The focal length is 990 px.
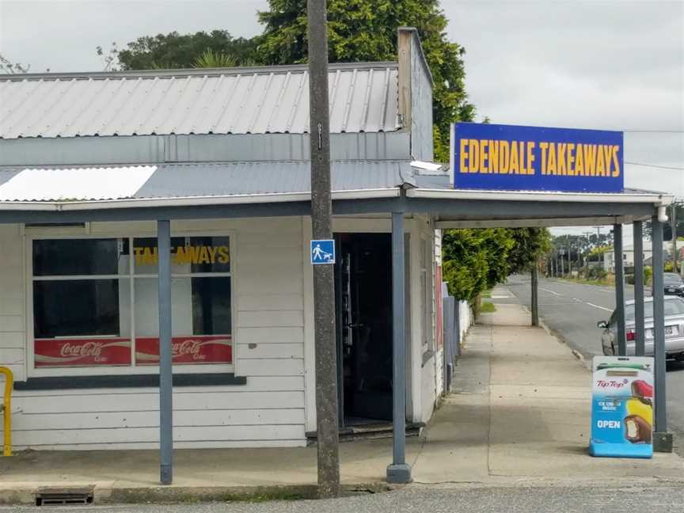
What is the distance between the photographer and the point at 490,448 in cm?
1088

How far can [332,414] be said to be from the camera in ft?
28.8

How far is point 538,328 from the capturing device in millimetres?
33031

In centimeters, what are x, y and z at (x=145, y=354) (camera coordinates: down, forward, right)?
(111, 1125, -223)

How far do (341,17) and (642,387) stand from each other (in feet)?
71.0

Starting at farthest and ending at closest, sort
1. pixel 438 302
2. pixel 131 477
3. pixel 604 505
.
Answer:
pixel 438 302 > pixel 131 477 > pixel 604 505

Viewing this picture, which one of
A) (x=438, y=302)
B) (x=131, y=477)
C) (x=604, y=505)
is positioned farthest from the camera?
(x=438, y=302)

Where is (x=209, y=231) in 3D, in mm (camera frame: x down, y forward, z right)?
(-280, 11141, -1491)

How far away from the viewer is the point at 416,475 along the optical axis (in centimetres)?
941

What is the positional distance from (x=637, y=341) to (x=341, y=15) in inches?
807

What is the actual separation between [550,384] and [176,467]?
9.49m

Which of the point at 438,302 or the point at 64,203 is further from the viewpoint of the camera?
the point at 438,302

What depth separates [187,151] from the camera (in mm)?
11180

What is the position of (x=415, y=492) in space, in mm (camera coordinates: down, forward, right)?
(2086, 8750, 647)

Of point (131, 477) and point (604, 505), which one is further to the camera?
point (131, 477)

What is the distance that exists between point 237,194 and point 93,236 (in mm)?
2658

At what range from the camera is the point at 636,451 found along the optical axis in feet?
33.3

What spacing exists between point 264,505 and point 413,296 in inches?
147

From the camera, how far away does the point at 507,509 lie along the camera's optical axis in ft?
26.2

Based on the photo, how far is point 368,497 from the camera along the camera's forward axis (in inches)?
342

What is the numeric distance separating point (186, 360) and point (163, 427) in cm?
187

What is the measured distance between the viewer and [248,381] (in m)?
11.1

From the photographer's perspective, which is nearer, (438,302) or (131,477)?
(131,477)
